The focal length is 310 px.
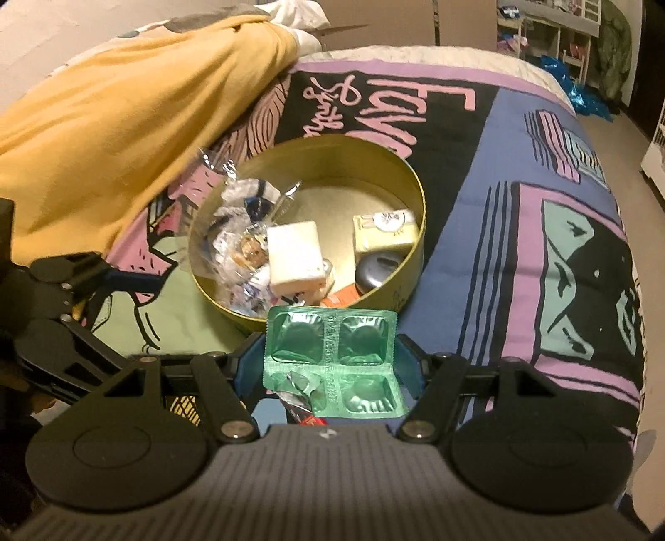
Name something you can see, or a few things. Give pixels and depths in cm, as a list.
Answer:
- green foil blister pack [333,362]: 12.6 cm
- round gold metal tin [360,191]: 43.3 cm

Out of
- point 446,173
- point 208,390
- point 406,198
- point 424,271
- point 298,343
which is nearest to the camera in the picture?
point 208,390

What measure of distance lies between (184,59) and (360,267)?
1.819ft

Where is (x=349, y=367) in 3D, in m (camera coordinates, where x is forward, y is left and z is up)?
(0.125, -0.009, -0.043)

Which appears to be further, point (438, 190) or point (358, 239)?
point (438, 190)

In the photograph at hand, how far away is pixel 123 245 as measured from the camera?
17.80 inches

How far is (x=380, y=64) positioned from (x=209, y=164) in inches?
20.03

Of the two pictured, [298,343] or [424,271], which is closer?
[298,343]

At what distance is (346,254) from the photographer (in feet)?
1.233

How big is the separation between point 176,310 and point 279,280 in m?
0.177

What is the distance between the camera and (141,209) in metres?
0.483

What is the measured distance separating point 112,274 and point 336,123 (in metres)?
0.465

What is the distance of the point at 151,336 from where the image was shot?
352 mm

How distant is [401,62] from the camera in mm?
668

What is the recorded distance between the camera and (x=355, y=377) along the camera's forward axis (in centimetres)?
12.2

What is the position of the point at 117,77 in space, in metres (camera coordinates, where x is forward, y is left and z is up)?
(0.429, 0.425, 0.378)

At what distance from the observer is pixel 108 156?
0.409m

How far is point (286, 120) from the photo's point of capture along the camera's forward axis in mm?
592
